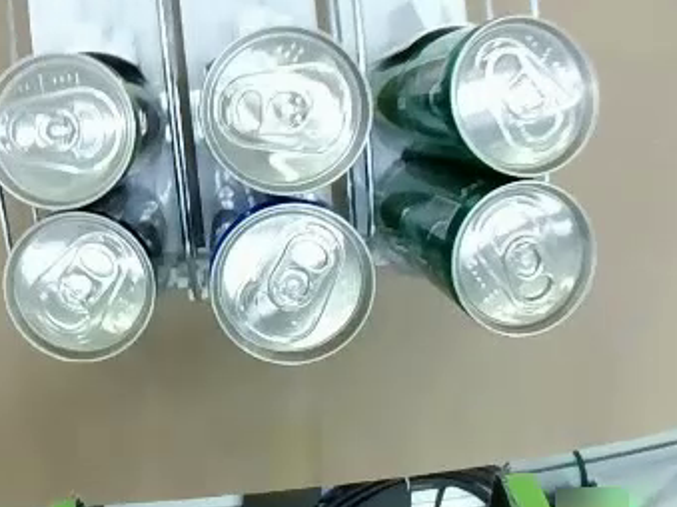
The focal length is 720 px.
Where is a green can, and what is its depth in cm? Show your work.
Location: (506, 246)
Endpoints: (466, 313), (497, 177)
Span in pixels = √((497 − 466)² + (313 − 177)²) = 139 px
True span ≈ 4.5 cm
Distance from the camera = focal length × true span ÷ span in pixels = 720 × 4.5 ÷ 139 = 23.3 cm
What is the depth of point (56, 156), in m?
0.223
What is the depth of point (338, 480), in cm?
40.5
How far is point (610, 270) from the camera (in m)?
0.374
